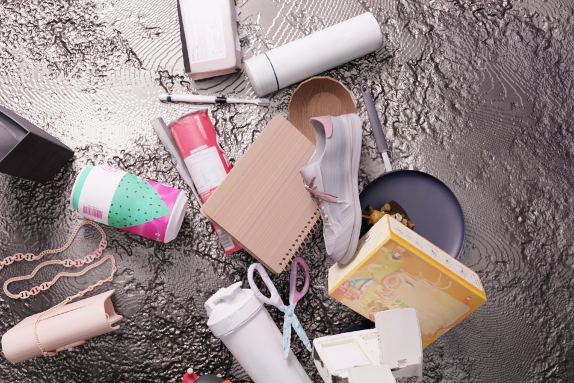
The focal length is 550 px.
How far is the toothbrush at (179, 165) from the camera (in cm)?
91.7
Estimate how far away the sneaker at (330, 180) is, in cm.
85.2
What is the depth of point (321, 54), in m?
0.888
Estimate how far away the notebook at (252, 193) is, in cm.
88.5
